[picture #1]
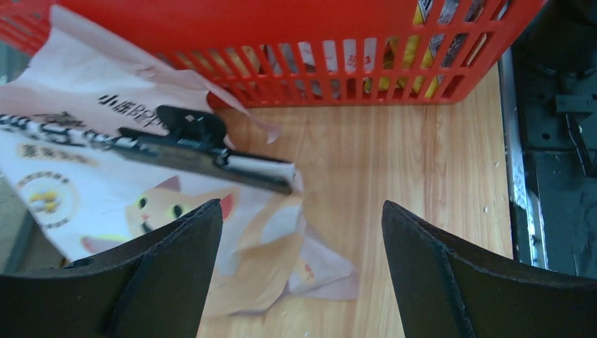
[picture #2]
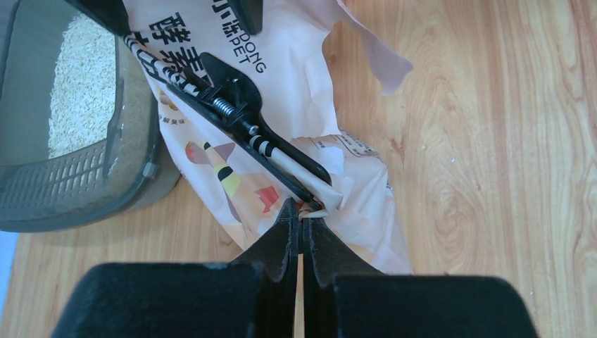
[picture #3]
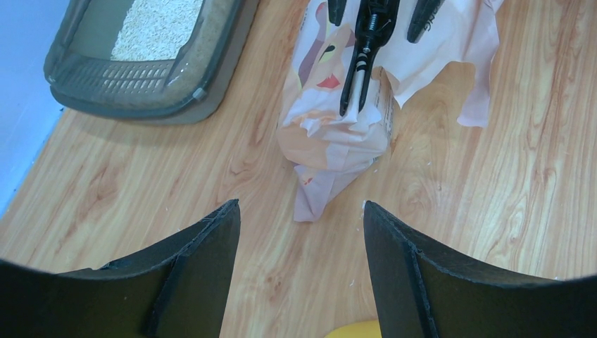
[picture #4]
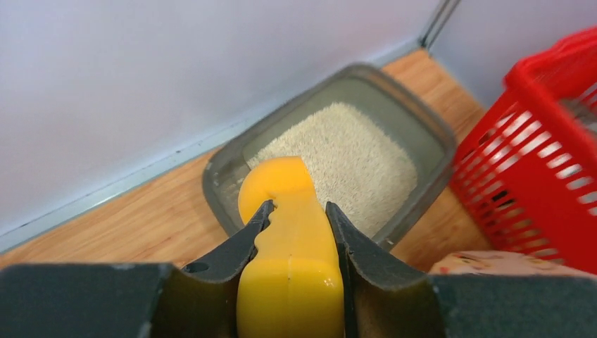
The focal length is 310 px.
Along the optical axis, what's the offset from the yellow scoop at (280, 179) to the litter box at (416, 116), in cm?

32.5 cm

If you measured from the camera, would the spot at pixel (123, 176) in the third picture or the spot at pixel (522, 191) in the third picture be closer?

the spot at pixel (522, 191) in the third picture

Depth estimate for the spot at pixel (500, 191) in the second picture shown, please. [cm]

22.8 cm

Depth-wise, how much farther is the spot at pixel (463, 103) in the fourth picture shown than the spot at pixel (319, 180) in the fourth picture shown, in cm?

14.9 cm

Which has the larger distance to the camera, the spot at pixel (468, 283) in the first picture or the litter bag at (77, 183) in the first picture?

the litter bag at (77, 183) in the first picture

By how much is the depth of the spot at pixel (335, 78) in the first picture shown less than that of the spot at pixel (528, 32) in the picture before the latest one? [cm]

6.6 cm

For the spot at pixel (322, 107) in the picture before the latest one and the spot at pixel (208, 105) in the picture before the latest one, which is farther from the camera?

the spot at pixel (208, 105) in the picture before the latest one

